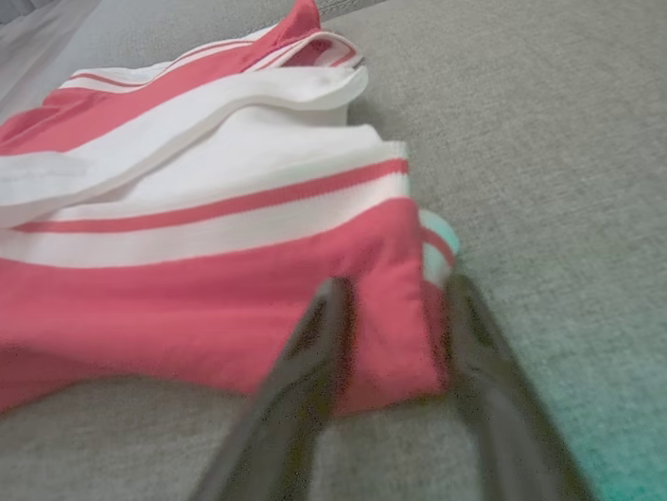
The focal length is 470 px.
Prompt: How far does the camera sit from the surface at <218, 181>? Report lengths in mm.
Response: 123 mm

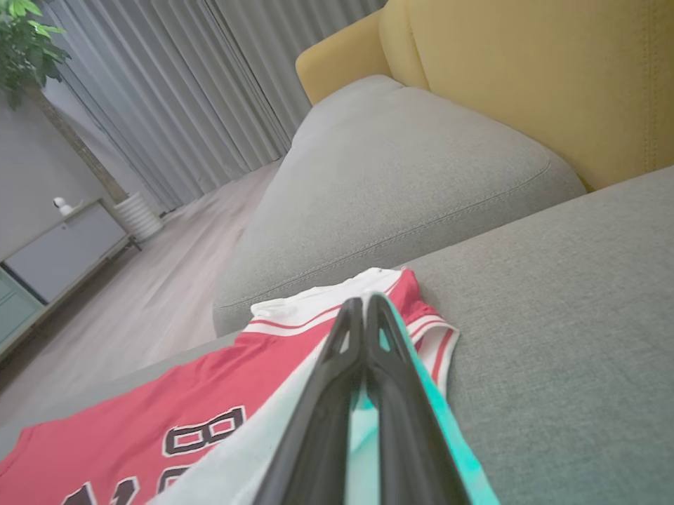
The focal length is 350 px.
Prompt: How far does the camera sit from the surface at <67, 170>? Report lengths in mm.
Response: 2878 mm

